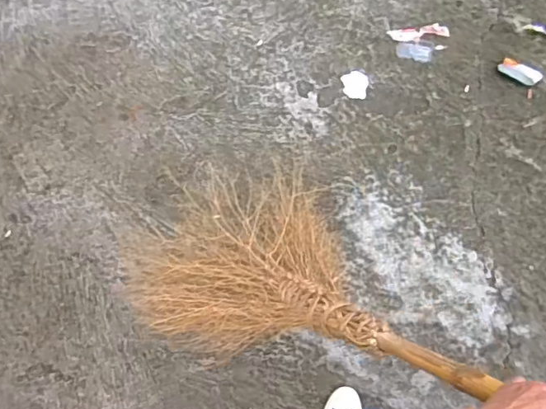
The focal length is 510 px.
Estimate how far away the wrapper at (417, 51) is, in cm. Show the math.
Edge pixels: (396, 49), (432, 55)
Actual size ~ 12.6 cm
Size in pixels = sqrt((432 - 396)**2 + (55 - 49)**2) = 36 px
Depth = focal length * actual size / size in pixels = 510 * 12.6 / 36 = 178.5 cm
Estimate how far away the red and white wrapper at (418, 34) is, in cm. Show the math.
Edge pixels: (389, 37), (448, 29)
Actual size ~ 20.2 cm
Size in pixels = sqrt((448 - 389)**2 + (37 - 29)**2) = 60 px
Depth = focal length * actual size / size in pixels = 510 * 20.2 / 60 = 171.7 cm
